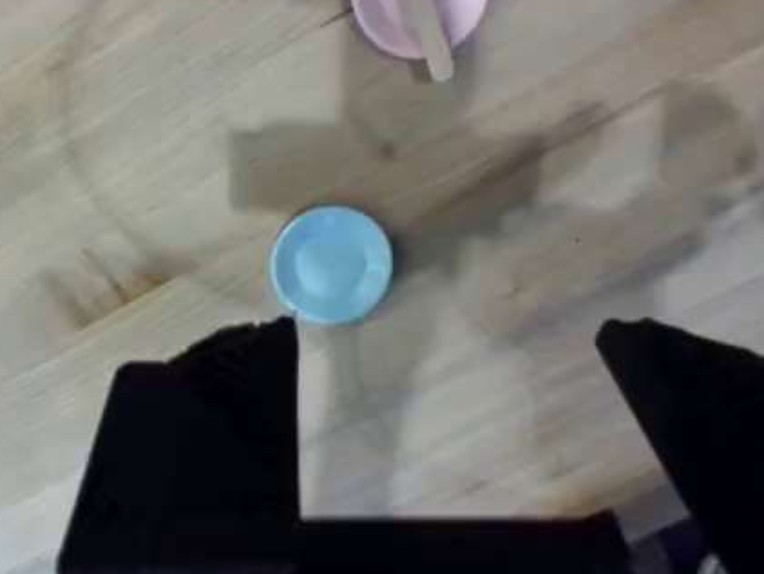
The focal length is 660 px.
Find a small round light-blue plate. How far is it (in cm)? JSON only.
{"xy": [332, 261], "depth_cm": 43.2}
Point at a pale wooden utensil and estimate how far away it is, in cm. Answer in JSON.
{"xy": [417, 2], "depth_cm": 37.4}
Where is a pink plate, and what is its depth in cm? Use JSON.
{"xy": [375, 9], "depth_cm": 38.1}
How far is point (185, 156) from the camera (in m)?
0.411
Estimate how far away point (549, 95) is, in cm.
40.7
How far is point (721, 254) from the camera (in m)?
0.445
